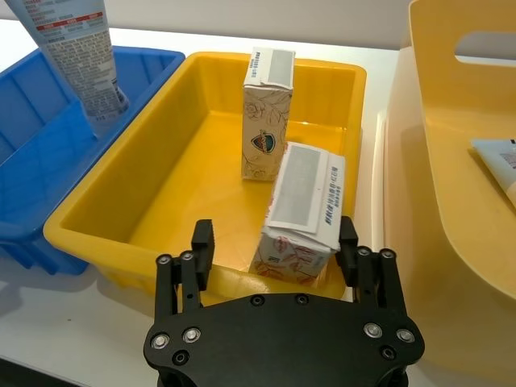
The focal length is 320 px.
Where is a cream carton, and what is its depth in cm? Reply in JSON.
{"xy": [266, 113], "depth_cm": 21.7}
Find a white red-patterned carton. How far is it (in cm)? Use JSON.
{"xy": [302, 211], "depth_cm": 14.7}
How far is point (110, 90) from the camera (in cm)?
27.8
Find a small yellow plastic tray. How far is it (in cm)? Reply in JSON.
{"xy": [106, 210], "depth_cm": 22.2}
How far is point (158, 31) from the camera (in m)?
0.510
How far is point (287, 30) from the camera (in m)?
0.456
